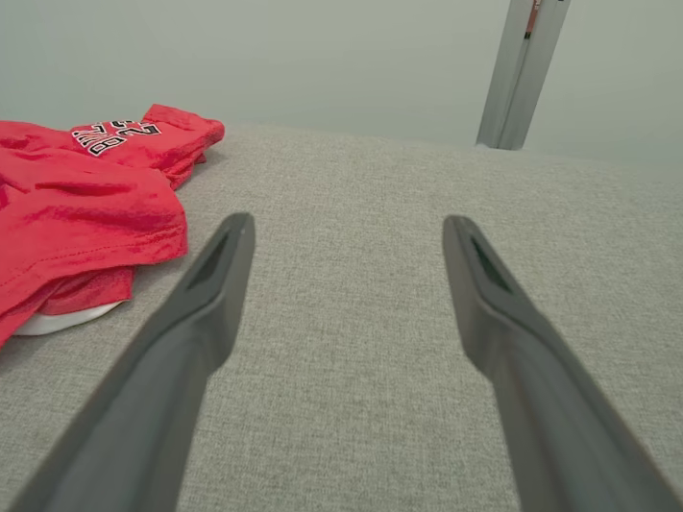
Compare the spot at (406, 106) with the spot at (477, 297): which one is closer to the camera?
the spot at (477, 297)
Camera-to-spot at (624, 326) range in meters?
about 0.258 m
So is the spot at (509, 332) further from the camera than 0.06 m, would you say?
yes
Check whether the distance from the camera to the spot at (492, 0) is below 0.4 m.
no
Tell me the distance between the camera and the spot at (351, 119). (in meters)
about 0.737 m
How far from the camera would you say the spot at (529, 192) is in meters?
about 0.366 m
